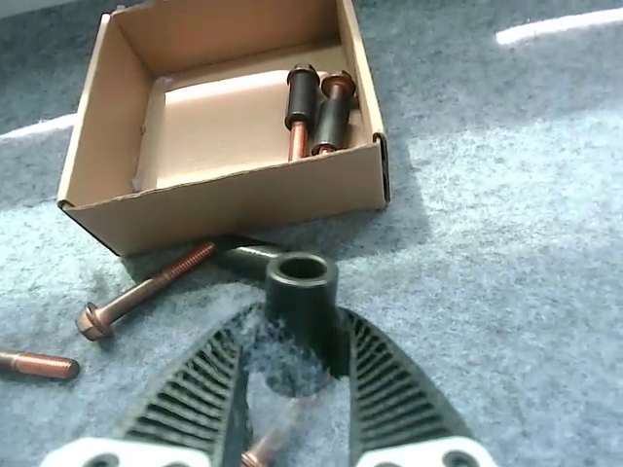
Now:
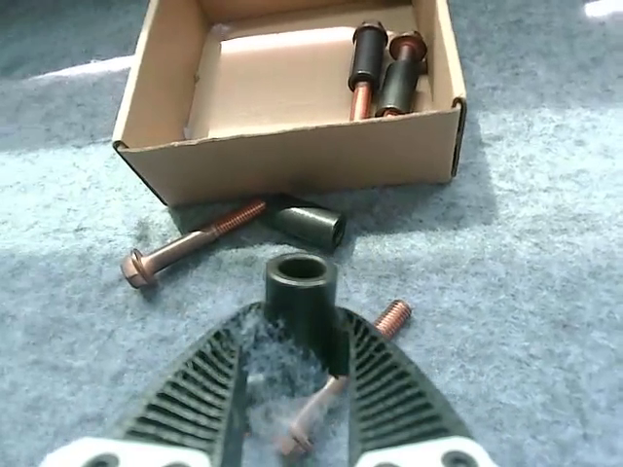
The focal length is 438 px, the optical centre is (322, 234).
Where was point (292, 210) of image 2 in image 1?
[239, 249]
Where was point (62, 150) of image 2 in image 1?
[13, 211]
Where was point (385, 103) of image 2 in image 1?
[320, 140]
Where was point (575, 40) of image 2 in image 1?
[489, 66]
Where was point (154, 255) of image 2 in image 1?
[108, 306]
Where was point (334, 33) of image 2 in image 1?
[271, 77]
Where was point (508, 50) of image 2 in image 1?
[430, 80]
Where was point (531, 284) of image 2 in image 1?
[465, 296]
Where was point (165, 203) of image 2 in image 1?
[118, 254]
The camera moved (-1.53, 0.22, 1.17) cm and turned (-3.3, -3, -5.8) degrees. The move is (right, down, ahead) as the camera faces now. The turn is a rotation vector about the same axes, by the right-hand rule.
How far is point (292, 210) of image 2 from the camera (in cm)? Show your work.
In image 1: (239, 249)
Lens distortion: small
Corrected for the turn = (239, 249) rotated by (3.3, 3, 5.8) degrees = (263, 217)
Shift in x = 263 - 292 = -29 px
Pixels from centre = 263 - 322 = -59 px
Depth = (focal length · move right - pixels from centre · move ahead) / shift = (438 · (-1.53) - (-59) · 1.17) / (-29) = (-670.14 - (-69.03)) / (-29) = -601.11 / (-29) = 20.7 cm
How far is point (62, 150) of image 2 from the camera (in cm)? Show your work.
In image 1: (13, 211)
Lens distortion: small
Corrected for the turn = (13, 211) rotated by (3.3, 3, 5.8) degrees = (49, 158)
Shift in x = 49 - 62 = -13 px
Pixels from centre = 49 - 322 = -273 px
Depth = (focal length · move right - pixels from centre · move ahead) / shift = (438 · (-1.53) - (-273) · 1.17) / (-13) = (-670.14 - (-319.41)) / (-13) = -350.73 / (-13) = 27.0 cm
